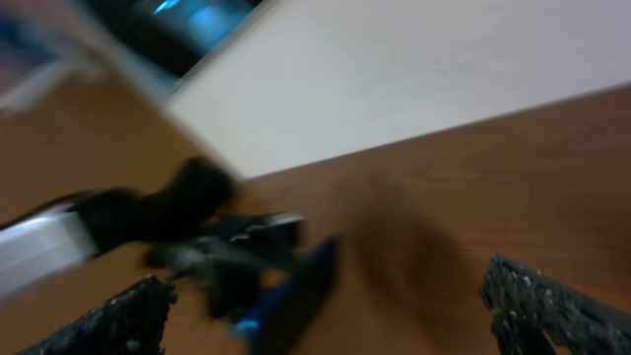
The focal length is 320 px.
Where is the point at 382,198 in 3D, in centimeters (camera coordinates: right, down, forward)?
(12.9, 4.2, 59.3)

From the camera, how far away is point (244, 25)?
0.636 meters

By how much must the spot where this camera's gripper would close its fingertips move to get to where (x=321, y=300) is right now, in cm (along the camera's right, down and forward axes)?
(1.0, 9.2, 23.0)

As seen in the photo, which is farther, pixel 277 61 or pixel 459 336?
pixel 277 61

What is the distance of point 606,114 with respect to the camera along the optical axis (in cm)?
41.7

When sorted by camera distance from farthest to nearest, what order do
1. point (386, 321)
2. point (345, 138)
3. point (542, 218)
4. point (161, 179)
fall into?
point (161, 179) → point (345, 138) → point (386, 321) → point (542, 218)

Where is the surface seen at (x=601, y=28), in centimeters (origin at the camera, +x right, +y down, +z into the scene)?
(35.8, -18.3, 39.3)

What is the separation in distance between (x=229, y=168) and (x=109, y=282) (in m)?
0.472

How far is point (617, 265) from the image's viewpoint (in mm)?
307

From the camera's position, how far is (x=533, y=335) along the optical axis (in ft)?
0.257

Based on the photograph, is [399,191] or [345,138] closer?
[399,191]

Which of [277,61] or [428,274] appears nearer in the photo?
[428,274]

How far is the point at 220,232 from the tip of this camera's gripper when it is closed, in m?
0.211

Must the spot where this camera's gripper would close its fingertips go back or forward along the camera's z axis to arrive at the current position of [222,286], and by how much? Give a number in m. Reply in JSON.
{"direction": "forward", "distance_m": 0.206}

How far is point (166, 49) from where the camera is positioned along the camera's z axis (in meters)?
0.863

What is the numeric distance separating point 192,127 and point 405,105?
69.0 centimetres

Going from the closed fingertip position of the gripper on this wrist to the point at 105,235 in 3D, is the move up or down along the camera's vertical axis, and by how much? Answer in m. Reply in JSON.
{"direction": "down", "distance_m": 0.021}

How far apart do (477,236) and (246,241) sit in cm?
30.8

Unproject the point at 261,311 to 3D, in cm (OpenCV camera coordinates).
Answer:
(-3.7, 9.8, 23.0)

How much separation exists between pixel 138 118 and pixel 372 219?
76.2cm

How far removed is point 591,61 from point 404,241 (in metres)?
0.349

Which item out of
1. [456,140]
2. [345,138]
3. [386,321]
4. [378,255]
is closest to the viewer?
[386,321]

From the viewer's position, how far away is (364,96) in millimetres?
630

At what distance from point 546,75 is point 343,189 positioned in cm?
39.7

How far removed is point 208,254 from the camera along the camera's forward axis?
28.5cm

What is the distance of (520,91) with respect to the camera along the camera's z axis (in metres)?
0.492

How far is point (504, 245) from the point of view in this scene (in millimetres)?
391
